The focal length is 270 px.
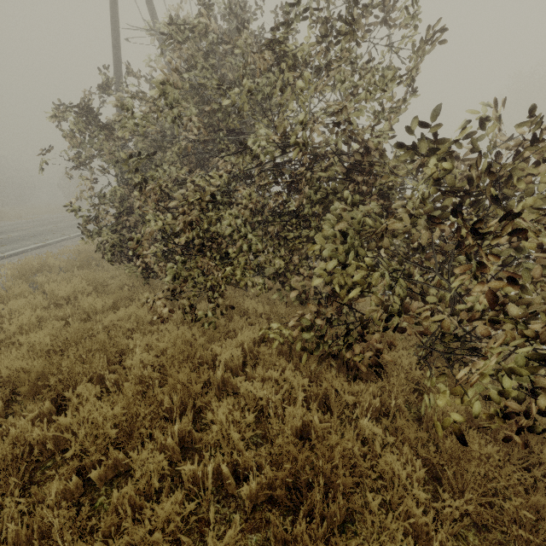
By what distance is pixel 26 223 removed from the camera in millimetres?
18891

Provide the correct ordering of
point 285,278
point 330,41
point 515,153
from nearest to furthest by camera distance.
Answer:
1. point 515,153
2. point 330,41
3. point 285,278

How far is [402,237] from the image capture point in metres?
3.99

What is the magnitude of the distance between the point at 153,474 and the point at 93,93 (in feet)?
24.2

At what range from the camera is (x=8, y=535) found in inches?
78.7

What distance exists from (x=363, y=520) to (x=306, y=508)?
0.57 metres

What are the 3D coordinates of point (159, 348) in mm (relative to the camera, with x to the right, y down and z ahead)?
(-1674, 1109, 4012)

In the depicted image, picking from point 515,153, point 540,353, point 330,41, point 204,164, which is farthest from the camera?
point 204,164

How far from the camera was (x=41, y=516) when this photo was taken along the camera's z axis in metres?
2.12

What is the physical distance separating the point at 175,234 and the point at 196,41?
3.35 meters

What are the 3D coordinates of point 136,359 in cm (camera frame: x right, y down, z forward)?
(-197, 125, 395)

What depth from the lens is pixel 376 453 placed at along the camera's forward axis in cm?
276

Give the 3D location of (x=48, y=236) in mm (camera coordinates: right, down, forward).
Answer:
(-11522, -1858, 13992)

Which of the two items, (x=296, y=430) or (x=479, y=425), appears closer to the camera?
(x=296, y=430)

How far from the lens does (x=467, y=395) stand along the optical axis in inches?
85.5

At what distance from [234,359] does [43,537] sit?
2.58m

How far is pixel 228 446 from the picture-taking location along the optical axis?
9.21 feet

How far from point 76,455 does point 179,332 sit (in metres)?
1.79

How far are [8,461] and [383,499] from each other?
3.47m

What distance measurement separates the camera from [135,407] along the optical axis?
3010 millimetres

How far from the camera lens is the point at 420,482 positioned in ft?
8.89

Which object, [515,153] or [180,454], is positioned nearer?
[180,454]
